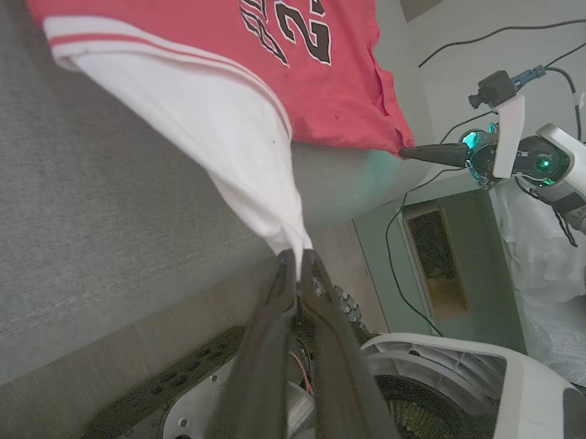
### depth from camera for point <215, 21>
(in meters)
0.219

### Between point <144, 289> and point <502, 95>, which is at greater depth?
point <502, 95>

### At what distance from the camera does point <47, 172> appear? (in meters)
0.149

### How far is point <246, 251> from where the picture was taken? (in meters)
0.256

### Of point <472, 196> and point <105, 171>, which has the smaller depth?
point <105, 171>

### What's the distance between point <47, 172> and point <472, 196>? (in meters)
0.892

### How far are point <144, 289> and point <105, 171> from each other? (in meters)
0.077

